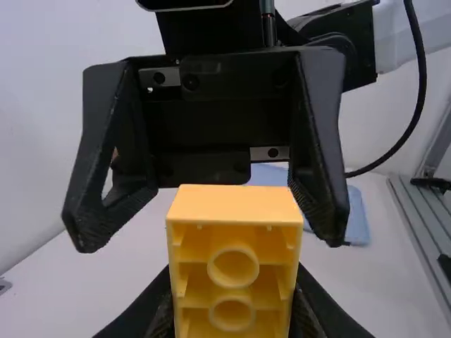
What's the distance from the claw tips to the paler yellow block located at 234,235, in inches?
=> Roughly 1.3 in.
